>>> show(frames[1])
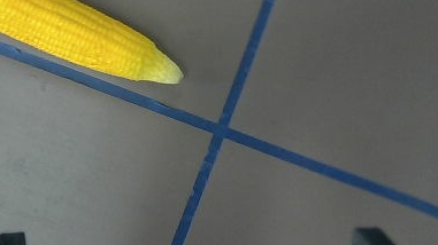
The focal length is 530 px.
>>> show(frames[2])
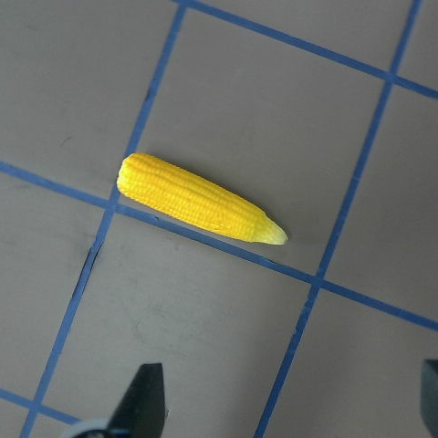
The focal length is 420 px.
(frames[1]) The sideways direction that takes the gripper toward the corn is left.
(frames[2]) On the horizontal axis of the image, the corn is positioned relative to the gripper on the left.
